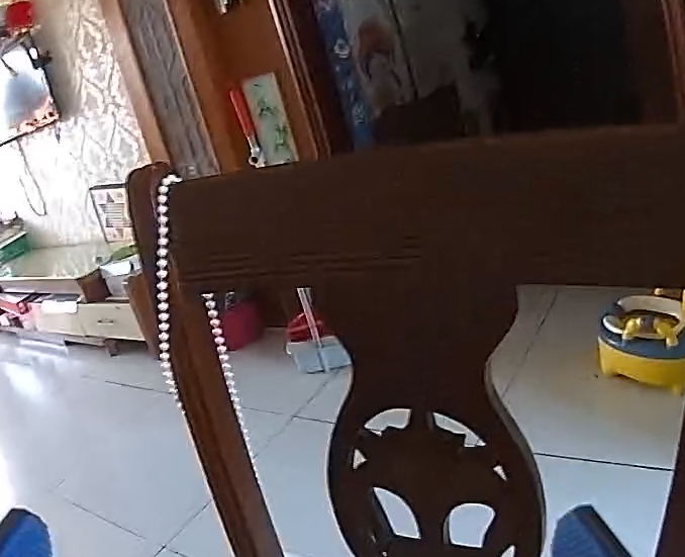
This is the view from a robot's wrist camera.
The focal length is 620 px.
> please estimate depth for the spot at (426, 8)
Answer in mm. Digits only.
2798
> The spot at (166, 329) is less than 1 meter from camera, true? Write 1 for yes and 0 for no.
1
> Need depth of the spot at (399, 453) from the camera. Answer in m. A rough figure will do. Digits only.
0.41
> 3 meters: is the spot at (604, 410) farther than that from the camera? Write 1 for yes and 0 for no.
0
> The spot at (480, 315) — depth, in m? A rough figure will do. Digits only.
0.36
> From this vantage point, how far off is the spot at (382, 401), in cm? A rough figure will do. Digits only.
41
